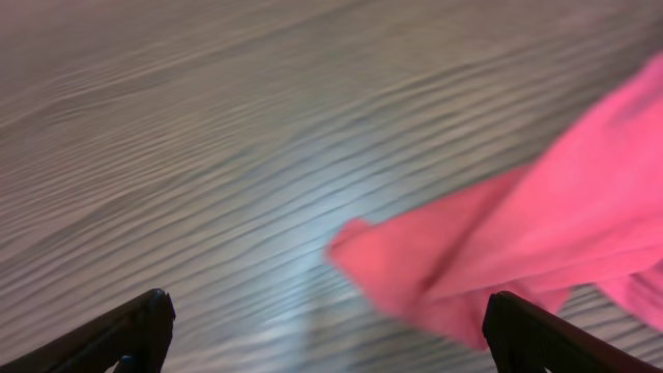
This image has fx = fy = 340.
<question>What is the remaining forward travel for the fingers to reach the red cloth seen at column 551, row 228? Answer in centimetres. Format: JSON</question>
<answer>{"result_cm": 10}</answer>
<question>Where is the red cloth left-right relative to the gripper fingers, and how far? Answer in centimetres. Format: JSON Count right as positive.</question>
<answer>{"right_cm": 14}</answer>
